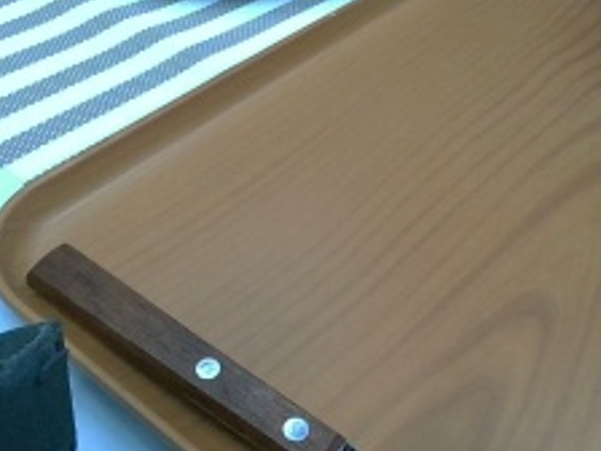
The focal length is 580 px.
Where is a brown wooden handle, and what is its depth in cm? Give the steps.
Position in the image: (143, 334)
Endpoints: (168, 385), (201, 338)
Span in pixels = √((201 - 168)² + (385 - 338)²) = 57 px
Actual span ≈ 1.4 cm
Distance = focal length · actual span / span in pixels = 580 · 1.4 / 57 = 14.2 cm
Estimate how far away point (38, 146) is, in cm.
21.0
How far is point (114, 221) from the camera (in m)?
0.188
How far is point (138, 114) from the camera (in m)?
0.228
